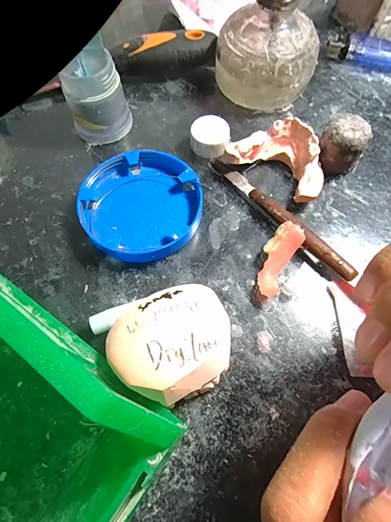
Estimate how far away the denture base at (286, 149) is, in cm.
21.8
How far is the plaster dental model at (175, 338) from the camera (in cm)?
16.5
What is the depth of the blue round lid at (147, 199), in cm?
21.1
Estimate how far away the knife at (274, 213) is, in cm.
20.9
